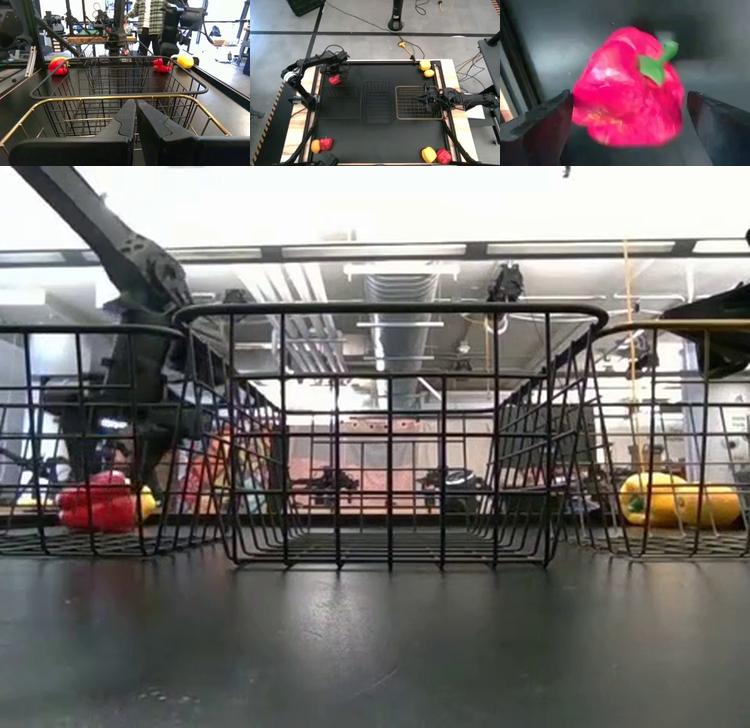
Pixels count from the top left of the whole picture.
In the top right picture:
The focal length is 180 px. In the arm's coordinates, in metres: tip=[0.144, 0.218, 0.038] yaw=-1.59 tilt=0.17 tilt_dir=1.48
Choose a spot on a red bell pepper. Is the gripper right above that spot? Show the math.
Red bell pepper: at (626, 90)
Spot straight below the gripper: (631, 98)
Offset right in the picture ≈ -0.001 m
Offset up in the picture ≈ 0.010 m
Picture right, in the arm's axes = (cos(yaw), sin(yaw)) = (cos(-1.59), sin(-1.59)) = (-0.019, -1.000)
Picture up, in the arm's axes = (-sin(yaw), cos(yaw)) = (1.000, -0.019)
Move = offset right · picture right + offset up · picture up = -0.001 · (-0.019, -1.000) + 0.010 · (1.000, -0.019) = (0.010, 0.001) m
New position = tip + move = (0.144, 0.218) + (0.010, 0.001) = (0.154, 0.219) m
Distance to move = √(0.010² + 0.001²) = 0.010 m
Lined up (within 0.02 m)? 0.010 < 0.02, so yes
